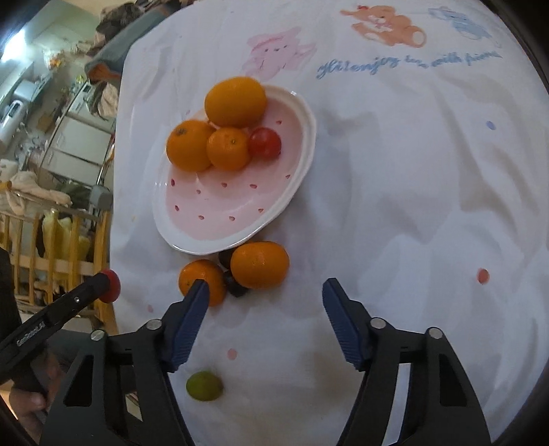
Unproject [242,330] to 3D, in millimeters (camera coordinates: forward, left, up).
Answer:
(163, 20, -86)

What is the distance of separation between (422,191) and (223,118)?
0.604 feet

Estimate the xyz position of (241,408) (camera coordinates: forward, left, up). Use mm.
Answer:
(134, 22, -158)

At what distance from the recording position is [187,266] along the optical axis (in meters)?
0.177

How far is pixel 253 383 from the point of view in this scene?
137 mm

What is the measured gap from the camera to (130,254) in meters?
0.240

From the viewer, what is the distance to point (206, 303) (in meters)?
0.111

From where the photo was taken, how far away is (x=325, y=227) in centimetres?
15.5

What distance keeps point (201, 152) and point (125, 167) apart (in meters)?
0.184

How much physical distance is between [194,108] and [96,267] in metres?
1.461

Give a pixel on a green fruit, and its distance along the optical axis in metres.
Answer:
(203, 385), 0.142 metres

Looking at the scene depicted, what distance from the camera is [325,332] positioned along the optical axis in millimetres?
129

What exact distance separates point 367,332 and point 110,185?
89.80 inches

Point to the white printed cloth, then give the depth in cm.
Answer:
(411, 206), 12.3 cm

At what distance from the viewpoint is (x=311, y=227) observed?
0.528 ft

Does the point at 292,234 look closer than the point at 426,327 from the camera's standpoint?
No

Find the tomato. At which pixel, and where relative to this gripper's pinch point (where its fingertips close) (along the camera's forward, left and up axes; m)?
(115, 286), offset (0.026, 0.142, -0.018)

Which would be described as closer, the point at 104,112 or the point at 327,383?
the point at 327,383

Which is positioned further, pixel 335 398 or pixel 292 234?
pixel 292 234

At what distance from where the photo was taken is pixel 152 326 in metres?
0.072
